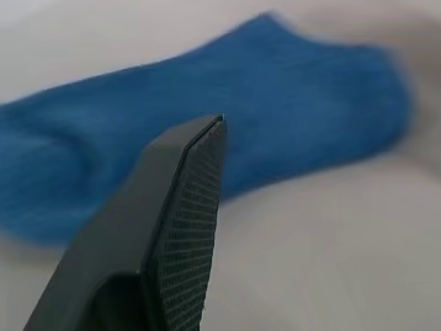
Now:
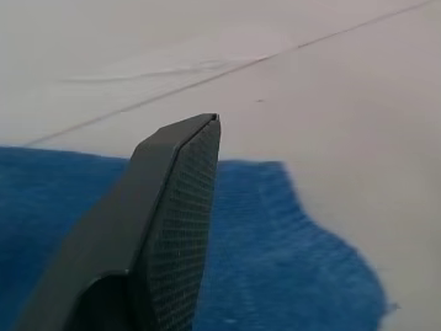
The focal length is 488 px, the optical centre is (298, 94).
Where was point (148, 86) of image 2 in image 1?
out of view
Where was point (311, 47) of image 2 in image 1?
out of view
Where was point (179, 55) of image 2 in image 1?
out of view
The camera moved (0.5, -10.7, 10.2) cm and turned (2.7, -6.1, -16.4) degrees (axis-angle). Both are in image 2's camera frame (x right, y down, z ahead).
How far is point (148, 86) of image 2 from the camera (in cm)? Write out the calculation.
In image 1: out of view, so can't triangulate
Depth by eye ≈ 22.2 cm
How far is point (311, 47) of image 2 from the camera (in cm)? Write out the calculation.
In image 1: out of view, so can't triangulate
Depth by eye ≈ 27.1 cm
